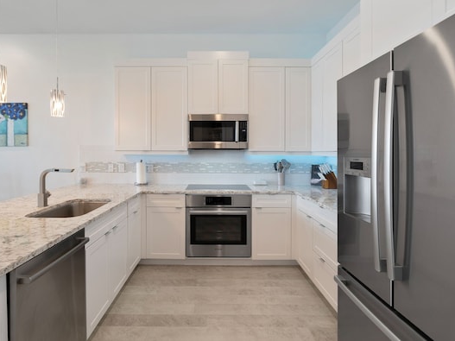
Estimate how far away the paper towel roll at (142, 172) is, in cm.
367.2
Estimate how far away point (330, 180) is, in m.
3.36
